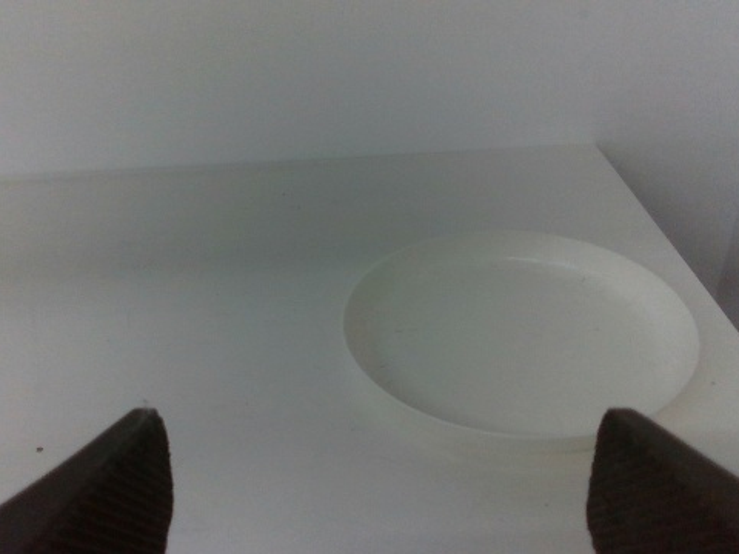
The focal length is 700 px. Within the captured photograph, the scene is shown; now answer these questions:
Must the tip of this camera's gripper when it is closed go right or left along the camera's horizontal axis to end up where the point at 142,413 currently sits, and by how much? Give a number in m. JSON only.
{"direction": "left", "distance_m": 0.039}

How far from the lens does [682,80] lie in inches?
23.35

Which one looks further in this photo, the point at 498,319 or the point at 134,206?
the point at 134,206

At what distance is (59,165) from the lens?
2.049 ft

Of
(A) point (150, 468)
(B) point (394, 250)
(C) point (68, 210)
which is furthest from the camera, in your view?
(C) point (68, 210)

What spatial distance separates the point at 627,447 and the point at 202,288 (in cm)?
37.4

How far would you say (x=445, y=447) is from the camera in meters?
0.326

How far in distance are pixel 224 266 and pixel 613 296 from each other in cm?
24.9

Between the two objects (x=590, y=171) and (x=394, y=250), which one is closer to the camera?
(x=394, y=250)

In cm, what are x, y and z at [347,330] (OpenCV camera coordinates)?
(-1.2, 2.9, 37.8)

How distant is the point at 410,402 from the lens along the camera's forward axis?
1.137ft

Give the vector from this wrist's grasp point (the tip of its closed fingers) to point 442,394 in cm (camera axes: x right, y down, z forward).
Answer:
(3.4, 2.8, 23.1)

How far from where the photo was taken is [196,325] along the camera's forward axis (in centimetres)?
41.4

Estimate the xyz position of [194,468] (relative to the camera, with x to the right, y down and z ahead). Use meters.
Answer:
(-0.081, 0.088, 0.319)

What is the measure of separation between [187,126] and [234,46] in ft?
0.276

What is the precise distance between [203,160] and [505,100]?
0.886 ft

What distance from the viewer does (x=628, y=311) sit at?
0.402 meters

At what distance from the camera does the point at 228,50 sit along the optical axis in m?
0.572

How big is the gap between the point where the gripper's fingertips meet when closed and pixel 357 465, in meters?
0.207

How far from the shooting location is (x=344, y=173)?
59.6 centimetres

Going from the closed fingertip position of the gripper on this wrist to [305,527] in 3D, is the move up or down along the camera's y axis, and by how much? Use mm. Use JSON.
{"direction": "down", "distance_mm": 73}

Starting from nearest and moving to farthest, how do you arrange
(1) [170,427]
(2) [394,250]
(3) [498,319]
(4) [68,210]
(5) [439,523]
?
(5) [439,523]
(1) [170,427]
(3) [498,319]
(2) [394,250]
(4) [68,210]

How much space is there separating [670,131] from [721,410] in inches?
13.82

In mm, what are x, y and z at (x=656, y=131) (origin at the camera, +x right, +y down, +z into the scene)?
(249, -126, 617)

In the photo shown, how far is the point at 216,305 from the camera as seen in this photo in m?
0.431

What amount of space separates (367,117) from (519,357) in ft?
1.005

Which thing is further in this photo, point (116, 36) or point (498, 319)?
point (116, 36)
